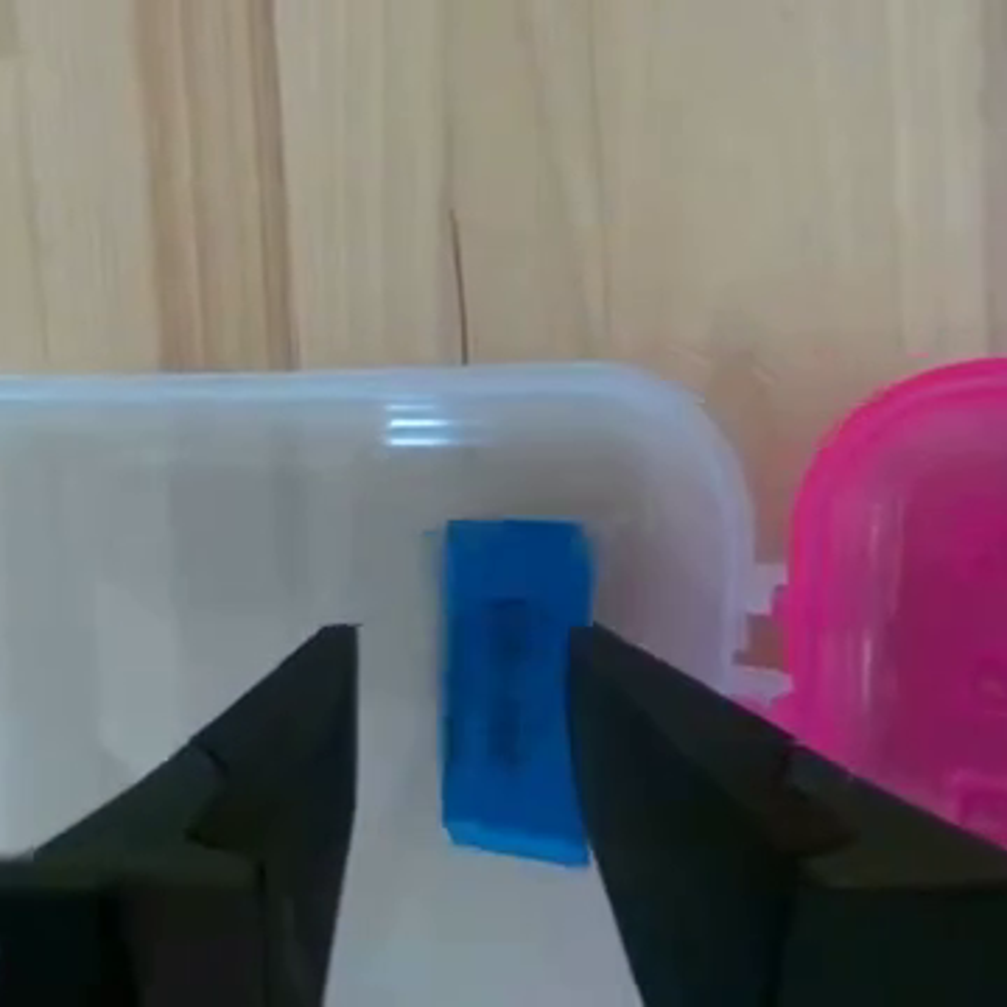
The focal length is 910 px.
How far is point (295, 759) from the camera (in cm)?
6.8
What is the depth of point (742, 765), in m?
0.070
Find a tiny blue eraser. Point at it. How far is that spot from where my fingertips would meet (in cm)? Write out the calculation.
Where the fingertips would meet: at (473, 654), depth ≈ 10.9 cm
Tiny blue eraser: at (510, 686), depth ≈ 11.8 cm
Forward = object depth - fingertip depth = 11.8 - 10.9 = 0.9 cm
Right of the fingertips ≈ 0.6 cm
Down from the fingertips ≈ 0.6 cm
Total distance = √(forward² + right² + down²) = √(0.9² + 0.6² + 0.6²) = 1.2 cm
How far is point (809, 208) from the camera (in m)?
0.117
